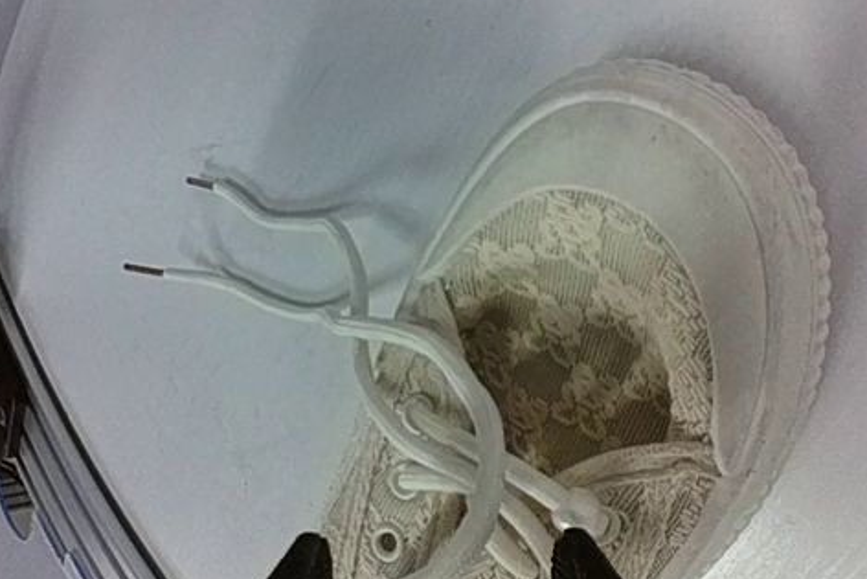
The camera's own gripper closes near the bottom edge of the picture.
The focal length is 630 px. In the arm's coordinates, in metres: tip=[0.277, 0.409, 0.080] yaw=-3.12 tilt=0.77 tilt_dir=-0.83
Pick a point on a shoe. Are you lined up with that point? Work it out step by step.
Shoe: at (597, 363)
Spot straight below the gripper: (524, 509)
Offset right in the image ≈ 0.008 m
Offset up in the image ≈ 0.028 m
Image right, in the arm's axes = (cos(yaw), sin(yaw)) = (cos(-3.12), sin(-3.12)) = (-1.000, -0.022)
Image up, in the arm's axes = (-sin(yaw), cos(yaw)) = (0.022, -1.000)
Move = offset right · image right + offset up · image up = 0.008 · (-1.000, -0.022) + 0.028 · (0.022, -1.000) = (-0.007, -0.028) m
New position = tip + move = (0.277, 0.409) + (-0.007, -0.028) = (0.270, 0.381) m
Distance to move = √((-0.007)² + (-0.028)²) = 0.029 m
Lined up (within 0.02 m)? 0.029 ≥ 0.02, so no
